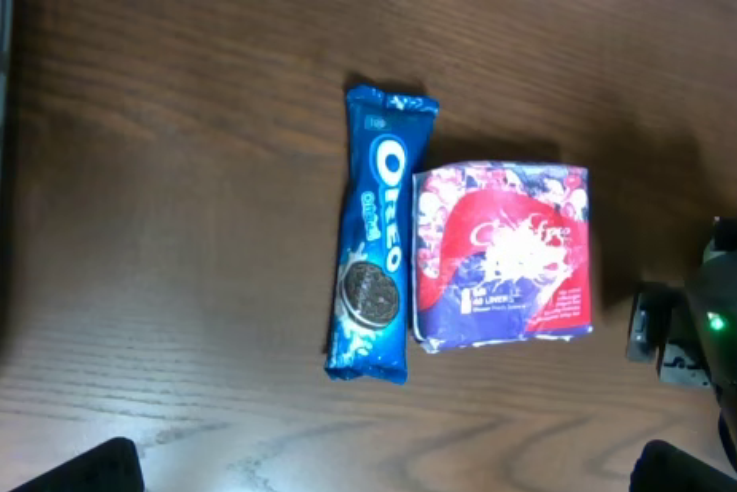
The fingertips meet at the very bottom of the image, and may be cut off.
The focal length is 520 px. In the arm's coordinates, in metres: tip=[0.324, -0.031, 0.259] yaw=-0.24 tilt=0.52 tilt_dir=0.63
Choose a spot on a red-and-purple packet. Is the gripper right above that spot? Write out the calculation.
Red-and-purple packet: pixel (500, 212)
Where the gripper would land: (243, 311)
Gap right in the image ≈ 0.157 m
Gap up in the image ≈ 0.067 m
Image right, in the arm's axes = (cos(yaw), sin(yaw)) = (cos(-0.24), sin(-0.24)) = (0.971, -0.238)
Image up, in the arm's axes = (-sin(yaw), cos(yaw)) = (0.238, 0.971)
Move = gap right * image right + gap up * image up = 0.157 * (0.971, -0.238) + 0.067 * (0.238, 0.971) = (0.168, 0.028) m
Target = tip + move = (0.324, -0.031) + (0.168, 0.028) = (0.492, -0.003) m
Distance to move = sqrt(0.168^2 + 0.028^2) = 0.170 m
Lined up (within 0.02 m)? 0.170 >= 0.02, so no
